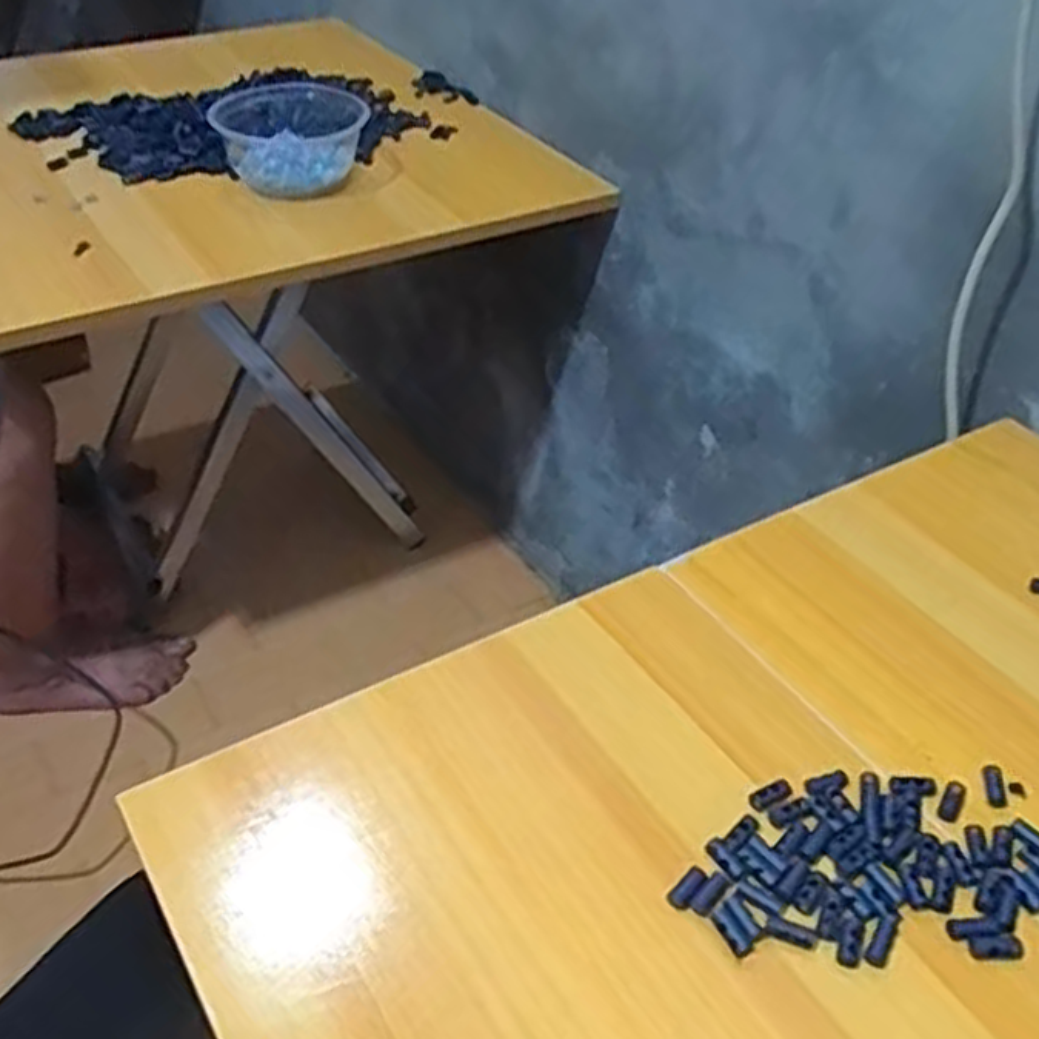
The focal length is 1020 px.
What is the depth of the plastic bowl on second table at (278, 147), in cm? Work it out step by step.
Edges: (206, 117), (370, 117)
Real span ≈ 14.9 cm
Apparent span = 370 - 206 = 164 px
Distance from the camera = focal length * real span / apparent span = 1020 * 14.9 / 164 = 92.7 cm
